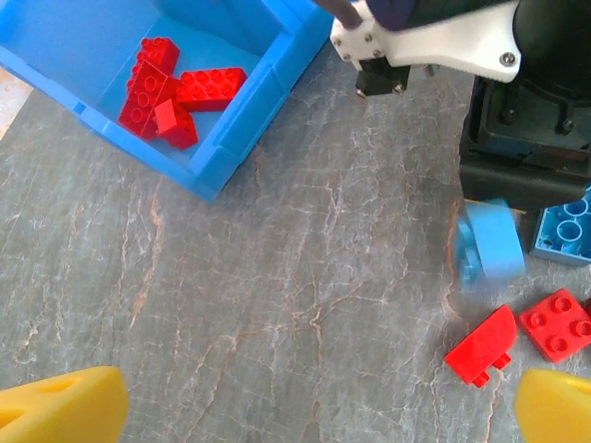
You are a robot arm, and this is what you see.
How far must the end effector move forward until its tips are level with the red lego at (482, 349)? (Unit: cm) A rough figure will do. 11cm
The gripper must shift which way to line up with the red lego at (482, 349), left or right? Right
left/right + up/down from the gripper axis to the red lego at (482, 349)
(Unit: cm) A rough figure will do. Right: 9cm, then down: 8cm
